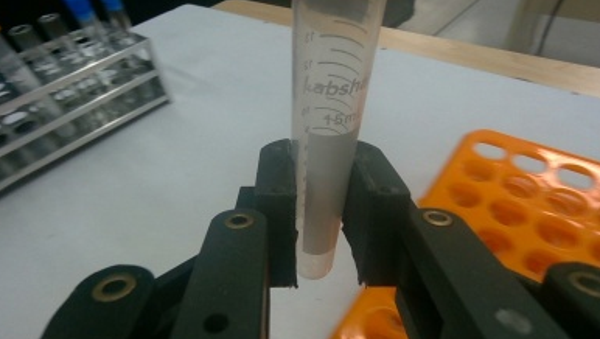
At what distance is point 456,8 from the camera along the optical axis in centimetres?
222.1

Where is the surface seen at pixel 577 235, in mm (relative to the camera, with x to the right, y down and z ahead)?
(134, 32, 164)

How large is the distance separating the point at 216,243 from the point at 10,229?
29.4cm

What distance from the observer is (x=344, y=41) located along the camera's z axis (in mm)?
61

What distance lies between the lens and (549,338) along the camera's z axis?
0.150 ft

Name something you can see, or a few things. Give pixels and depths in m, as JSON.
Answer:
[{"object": "tube", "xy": [338, 103], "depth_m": 0.070}, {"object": "metal rack", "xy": [50, 109], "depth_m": 0.296}, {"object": "orange rack", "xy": [532, 220], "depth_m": 0.172}]

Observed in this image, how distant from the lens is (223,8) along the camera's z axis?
637 millimetres

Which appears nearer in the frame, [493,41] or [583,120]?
[583,120]

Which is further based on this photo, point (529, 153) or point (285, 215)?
point (529, 153)

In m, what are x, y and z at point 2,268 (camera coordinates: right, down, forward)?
(-0.215, 0.071, 0.237)

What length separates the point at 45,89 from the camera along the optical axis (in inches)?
11.05

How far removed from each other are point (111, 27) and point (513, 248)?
0.40 m

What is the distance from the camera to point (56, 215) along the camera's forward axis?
0.27 m

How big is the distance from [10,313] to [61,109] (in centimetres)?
17.7

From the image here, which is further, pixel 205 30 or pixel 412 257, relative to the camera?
pixel 205 30

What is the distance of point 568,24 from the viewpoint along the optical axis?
1.25m

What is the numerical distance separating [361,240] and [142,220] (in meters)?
0.22

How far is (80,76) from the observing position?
29.5 centimetres
